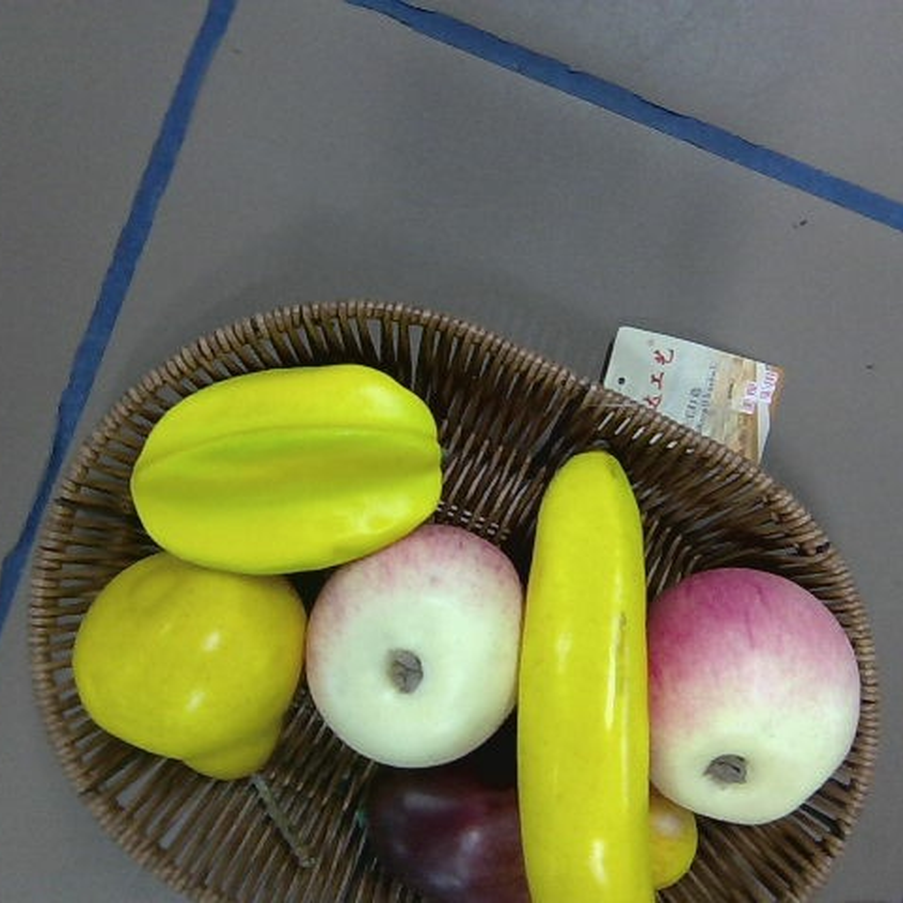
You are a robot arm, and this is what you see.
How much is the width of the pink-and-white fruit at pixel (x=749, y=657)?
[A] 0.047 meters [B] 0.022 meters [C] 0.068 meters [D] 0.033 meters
[C]
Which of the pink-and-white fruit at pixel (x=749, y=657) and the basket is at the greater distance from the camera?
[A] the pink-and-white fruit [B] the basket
[B]
